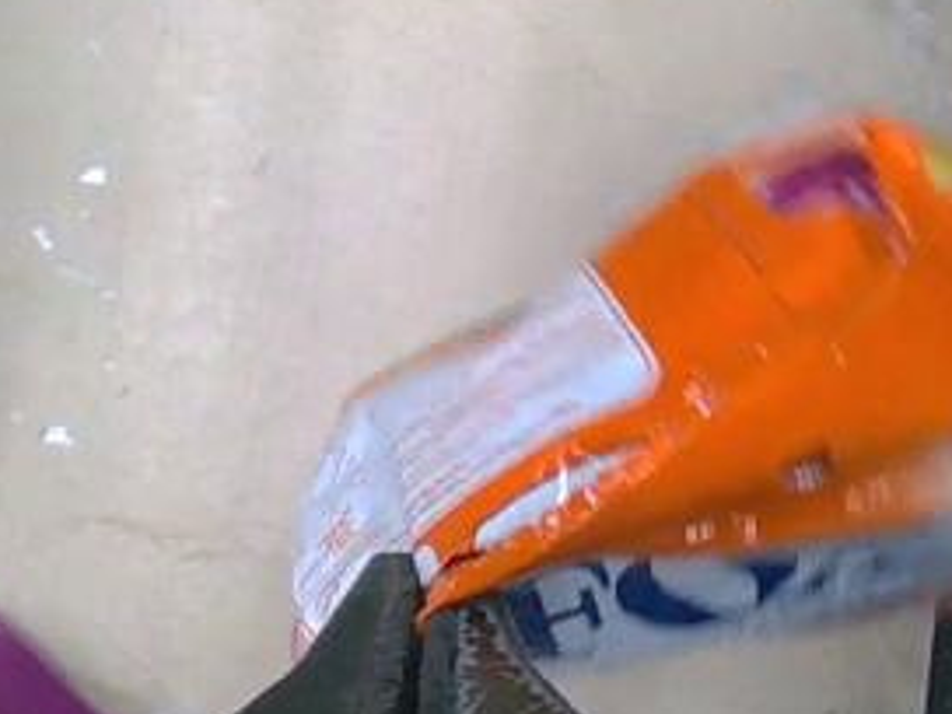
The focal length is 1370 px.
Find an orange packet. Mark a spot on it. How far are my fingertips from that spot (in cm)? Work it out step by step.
Where the fingertips would meet: at (428, 584), depth ≈ 14.8 cm
Orange packet: at (862, 376), depth ≈ 13.9 cm
Ahead = object depth - fingertip depth = 13.9 - 14.8 = -0.9 cm
Right of the fingertips ≈ 4.5 cm
Down from the fingertips ≈ -2.3 cm
Distance = sqrt(ahead^2 + right^2 + down^2) = sqrt((-0.9)^2 + 4.5^2 + (-2.3)^2) = 5.1 cm
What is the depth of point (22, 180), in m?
0.374
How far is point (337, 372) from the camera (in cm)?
35.3
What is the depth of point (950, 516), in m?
0.142
